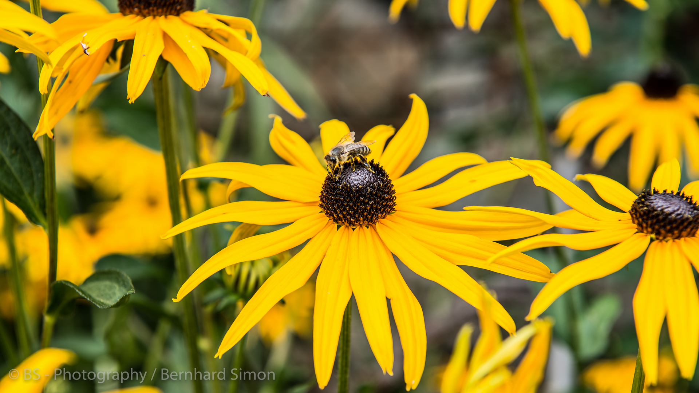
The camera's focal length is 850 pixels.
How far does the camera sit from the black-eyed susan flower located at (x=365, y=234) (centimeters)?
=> 18.2cm, roughly.
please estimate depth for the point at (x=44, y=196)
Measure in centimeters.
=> Estimated at 18.6cm.
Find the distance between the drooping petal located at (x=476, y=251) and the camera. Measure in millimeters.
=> I'd estimate 172mm.
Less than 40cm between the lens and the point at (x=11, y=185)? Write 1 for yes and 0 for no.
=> 1
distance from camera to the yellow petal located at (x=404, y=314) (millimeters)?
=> It's roughly 165mm from the lens.
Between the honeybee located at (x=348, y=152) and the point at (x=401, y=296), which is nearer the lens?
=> The closer one is the point at (x=401, y=296).
